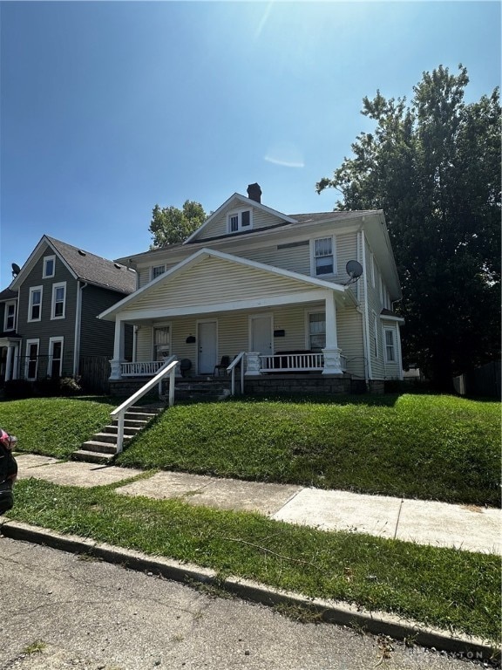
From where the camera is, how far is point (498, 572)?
321 cm

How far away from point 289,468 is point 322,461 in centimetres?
56

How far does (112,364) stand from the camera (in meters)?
15.1

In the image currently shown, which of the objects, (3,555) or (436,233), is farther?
(436,233)

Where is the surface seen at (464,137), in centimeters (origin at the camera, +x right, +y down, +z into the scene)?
(1277, -1183, 2369)

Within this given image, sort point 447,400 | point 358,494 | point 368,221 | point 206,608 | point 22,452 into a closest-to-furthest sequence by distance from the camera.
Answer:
point 206,608 < point 358,494 < point 22,452 < point 447,400 < point 368,221

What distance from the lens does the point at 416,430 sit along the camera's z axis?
277 inches

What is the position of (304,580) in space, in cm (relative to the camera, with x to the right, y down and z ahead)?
(43, 195, 313)

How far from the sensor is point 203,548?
3.74m

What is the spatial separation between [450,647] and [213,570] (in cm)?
181

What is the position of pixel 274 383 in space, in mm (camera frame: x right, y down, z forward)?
(718, 1503, 12281)

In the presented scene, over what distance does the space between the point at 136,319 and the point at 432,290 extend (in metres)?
15.7

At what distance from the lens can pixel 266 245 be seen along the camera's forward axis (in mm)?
15680

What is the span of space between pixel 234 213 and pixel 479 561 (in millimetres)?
16531

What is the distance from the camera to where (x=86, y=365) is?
2036cm

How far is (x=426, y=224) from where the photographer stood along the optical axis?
22281mm

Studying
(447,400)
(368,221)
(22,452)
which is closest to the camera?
(22,452)

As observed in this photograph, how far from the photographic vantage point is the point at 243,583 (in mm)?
3158

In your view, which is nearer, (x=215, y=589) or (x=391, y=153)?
(x=215, y=589)

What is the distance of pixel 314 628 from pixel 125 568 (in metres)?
1.82

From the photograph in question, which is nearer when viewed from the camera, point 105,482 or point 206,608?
point 206,608

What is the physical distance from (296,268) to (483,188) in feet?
48.0

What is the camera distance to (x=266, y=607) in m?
2.97
